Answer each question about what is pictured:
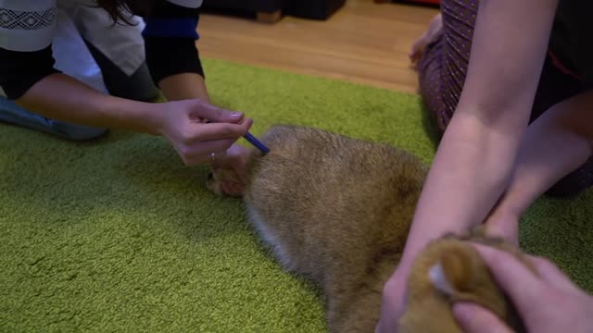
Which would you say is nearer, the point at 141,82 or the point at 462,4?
the point at 462,4

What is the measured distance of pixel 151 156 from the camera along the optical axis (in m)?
1.18

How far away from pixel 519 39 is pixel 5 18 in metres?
0.81

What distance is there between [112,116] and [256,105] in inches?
18.0

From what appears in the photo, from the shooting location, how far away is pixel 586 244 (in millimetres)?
958

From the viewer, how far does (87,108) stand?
3.21 feet

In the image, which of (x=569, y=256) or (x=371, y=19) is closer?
(x=569, y=256)

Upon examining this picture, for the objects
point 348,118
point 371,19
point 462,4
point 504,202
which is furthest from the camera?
point 371,19

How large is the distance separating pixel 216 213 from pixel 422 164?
0.40 meters

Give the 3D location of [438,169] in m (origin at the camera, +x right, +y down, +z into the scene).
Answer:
(0.18, 0.00, 0.67)

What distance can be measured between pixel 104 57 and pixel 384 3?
1.45 m

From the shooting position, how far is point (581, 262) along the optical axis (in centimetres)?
92

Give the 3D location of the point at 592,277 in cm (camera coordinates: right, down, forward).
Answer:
(50, 19, 89)

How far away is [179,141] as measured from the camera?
2.95 ft

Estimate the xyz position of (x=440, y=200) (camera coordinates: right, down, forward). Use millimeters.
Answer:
(175, 41, 642)

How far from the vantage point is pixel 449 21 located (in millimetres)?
1157

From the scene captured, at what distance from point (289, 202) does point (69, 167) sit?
0.54 m

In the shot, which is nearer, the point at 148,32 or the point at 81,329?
the point at 81,329

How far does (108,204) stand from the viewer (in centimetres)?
102

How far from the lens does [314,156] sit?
0.87 meters

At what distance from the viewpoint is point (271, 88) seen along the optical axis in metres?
1.46

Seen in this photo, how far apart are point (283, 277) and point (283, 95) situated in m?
0.66

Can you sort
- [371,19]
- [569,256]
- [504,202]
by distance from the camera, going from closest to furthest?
[504,202], [569,256], [371,19]
